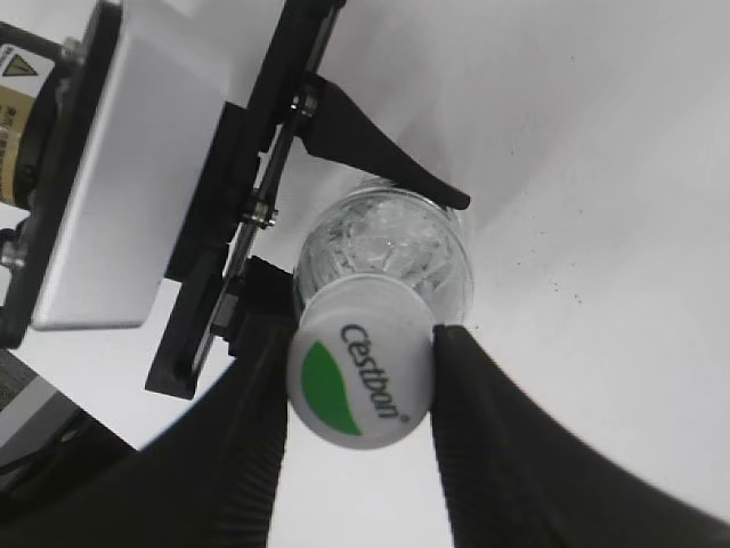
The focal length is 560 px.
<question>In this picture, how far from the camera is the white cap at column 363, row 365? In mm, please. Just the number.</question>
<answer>113</answer>
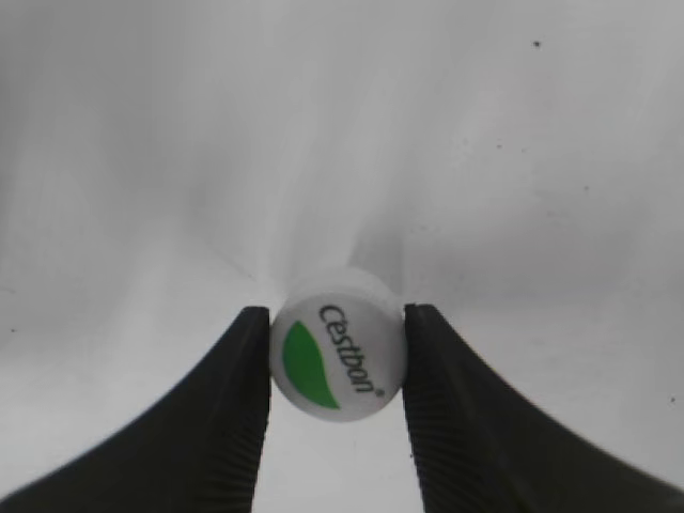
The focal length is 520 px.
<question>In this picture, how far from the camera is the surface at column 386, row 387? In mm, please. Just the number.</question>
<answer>109</answer>
